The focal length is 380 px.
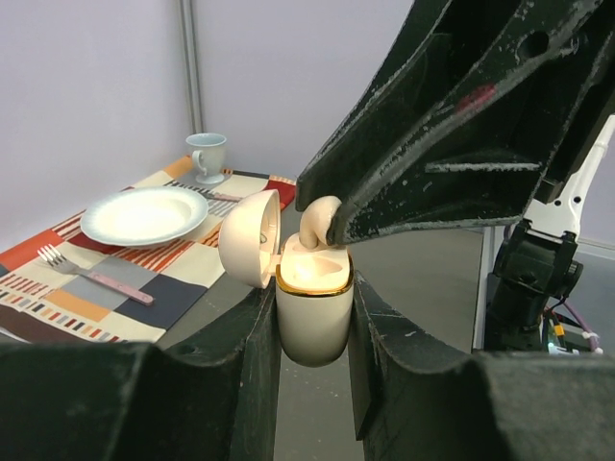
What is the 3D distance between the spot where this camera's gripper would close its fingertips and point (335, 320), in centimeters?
4.6

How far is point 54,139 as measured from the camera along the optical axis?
2.137 ft

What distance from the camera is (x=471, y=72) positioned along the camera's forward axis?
0.364 ft

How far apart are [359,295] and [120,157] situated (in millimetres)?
811

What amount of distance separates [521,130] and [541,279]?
1.217 feet

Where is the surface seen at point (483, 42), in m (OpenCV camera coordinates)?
(0.063, -0.069, 0.136)

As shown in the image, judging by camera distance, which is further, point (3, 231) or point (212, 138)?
point (212, 138)

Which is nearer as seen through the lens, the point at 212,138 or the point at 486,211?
the point at 486,211

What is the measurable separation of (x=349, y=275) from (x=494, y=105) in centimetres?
7.0

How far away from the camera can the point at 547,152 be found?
12.7 centimetres

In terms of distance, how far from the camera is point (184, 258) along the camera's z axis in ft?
1.992

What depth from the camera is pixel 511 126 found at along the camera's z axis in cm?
12.7

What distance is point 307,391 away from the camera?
41.7cm

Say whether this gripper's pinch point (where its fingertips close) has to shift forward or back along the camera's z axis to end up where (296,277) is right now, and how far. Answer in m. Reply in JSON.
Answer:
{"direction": "back", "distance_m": 0.044}

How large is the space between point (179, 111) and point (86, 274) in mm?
504

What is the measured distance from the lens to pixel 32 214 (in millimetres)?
648

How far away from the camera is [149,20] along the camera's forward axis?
2.514 feet

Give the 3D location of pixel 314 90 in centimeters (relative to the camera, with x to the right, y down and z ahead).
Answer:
(0.5, -30.0, 80.0)

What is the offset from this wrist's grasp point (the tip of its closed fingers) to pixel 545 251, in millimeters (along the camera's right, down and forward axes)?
(269, 4, 282)

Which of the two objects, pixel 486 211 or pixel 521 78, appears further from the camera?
pixel 486 211

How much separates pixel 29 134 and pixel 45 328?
1.121 feet

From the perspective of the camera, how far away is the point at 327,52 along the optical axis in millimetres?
754

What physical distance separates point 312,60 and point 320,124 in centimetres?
13.0

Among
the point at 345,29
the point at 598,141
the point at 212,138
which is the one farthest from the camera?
the point at 212,138

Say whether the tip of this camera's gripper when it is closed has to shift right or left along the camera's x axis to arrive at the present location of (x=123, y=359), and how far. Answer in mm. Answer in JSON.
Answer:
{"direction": "left", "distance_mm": 19}

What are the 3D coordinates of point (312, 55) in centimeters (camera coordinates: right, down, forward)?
(0.1, -36.2, 76.9)

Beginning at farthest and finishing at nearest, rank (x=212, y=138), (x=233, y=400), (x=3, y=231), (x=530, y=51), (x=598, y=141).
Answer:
(x=212, y=138), (x=3, y=231), (x=598, y=141), (x=530, y=51), (x=233, y=400)
